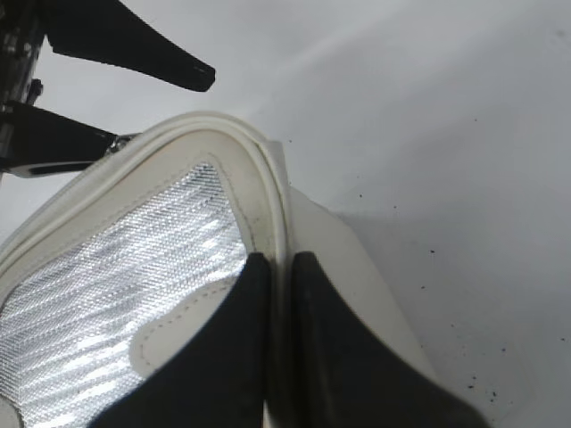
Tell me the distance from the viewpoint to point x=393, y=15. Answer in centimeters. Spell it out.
twenty-four centimetres
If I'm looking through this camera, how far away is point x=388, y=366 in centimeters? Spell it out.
seven centimetres
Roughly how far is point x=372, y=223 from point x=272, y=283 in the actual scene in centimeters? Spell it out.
eleven centimetres
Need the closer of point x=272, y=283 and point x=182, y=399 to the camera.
point x=182, y=399
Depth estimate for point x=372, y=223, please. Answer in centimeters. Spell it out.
twenty-one centimetres
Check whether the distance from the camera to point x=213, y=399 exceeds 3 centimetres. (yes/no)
yes
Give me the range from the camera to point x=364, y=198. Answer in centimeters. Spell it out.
twenty-two centimetres
